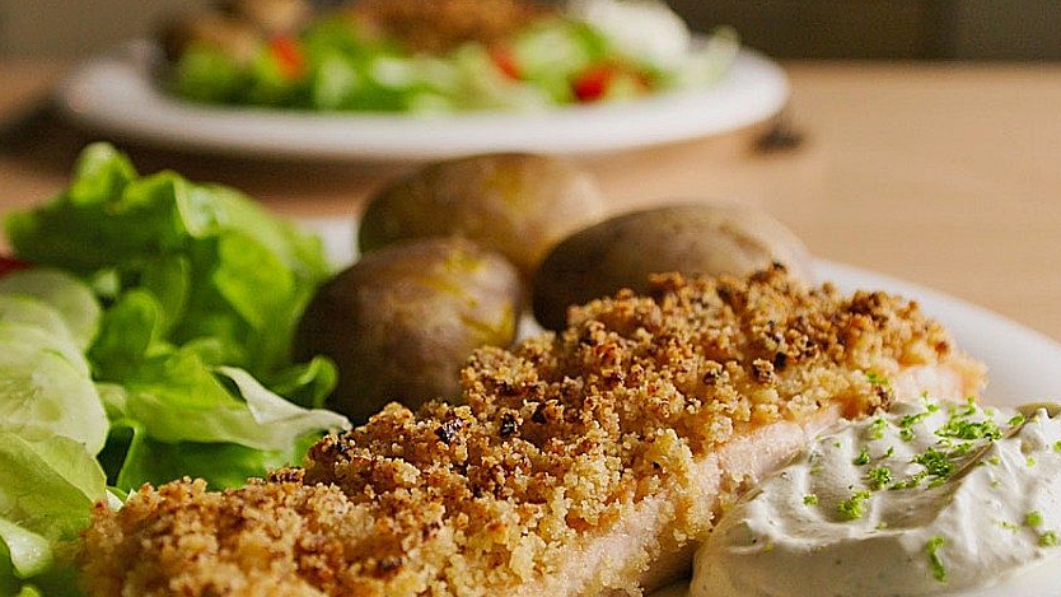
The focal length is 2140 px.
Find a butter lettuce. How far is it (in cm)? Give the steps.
Location: (180, 253)
Edge pixels: (14, 213), (304, 304)
Apparent span = sqrt((304 - 14)**2 + (304 - 213)**2) = 304 px
Real span ~ 7.2 cm
Distance = focal length * real span / apparent span = 2140 * 7.2 / 304 = 50.7 cm
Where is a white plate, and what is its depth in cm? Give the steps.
Location: (398, 134)
Edge pixels: (62, 108), (780, 108)
Apparent span = 780 - 62 = 718 px
Real span ~ 22.9 cm
Distance = focal length * real span / apparent span = 2140 * 22.9 / 718 = 68.3 cm
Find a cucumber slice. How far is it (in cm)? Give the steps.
Location: (56, 297)
Edge pixels: (8, 274), (98, 321)
Apparent span = sqrt((98 - 8)**2 + (321 - 274)**2) = 102 px
Real span ~ 2.3 cm
Distance = focal length * real span / apparent span = 2140 * 2.3 / 102 = 48.3 cm
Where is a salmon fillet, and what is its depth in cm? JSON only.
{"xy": [495, 497], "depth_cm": 37.5}
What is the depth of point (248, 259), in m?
0.502
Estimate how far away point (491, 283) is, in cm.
47.0
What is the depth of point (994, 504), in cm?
36.6
